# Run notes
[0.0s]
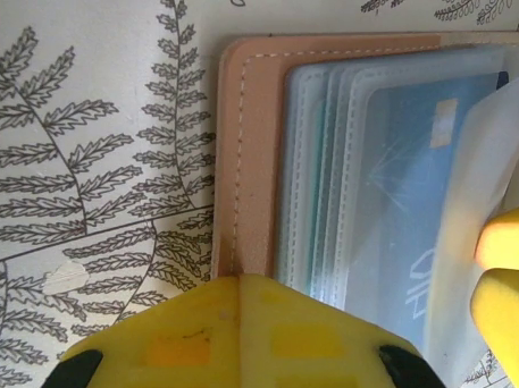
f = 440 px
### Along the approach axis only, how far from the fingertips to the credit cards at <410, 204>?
About 1.8 centimetres.

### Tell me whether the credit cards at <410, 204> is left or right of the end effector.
Right.

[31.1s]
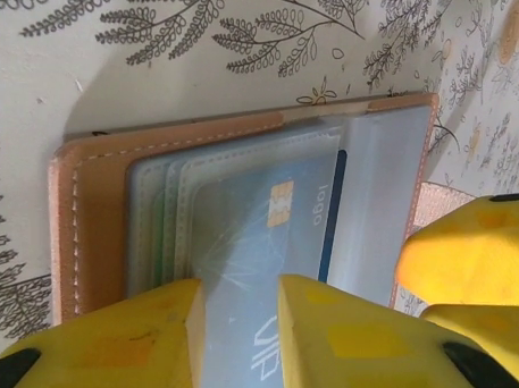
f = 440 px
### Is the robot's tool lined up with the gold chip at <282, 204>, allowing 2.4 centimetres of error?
Yes.

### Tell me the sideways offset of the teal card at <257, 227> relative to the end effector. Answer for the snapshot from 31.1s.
0.4 centimetres right.

